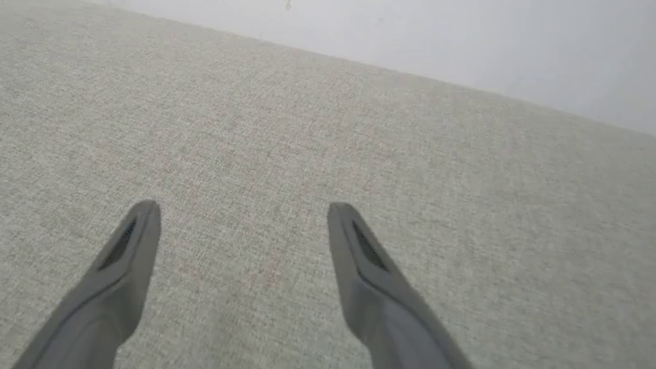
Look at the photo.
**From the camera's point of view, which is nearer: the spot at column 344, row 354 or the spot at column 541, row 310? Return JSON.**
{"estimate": "spot at column 344, row 354"}

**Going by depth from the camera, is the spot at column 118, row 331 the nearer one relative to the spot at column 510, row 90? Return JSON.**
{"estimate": true}

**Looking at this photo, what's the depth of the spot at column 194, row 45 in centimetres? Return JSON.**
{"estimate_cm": 29.8}

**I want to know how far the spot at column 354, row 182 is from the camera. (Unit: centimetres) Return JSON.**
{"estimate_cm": 19.2}

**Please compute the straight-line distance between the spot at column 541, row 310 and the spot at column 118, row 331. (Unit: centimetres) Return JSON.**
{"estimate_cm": 13.9}

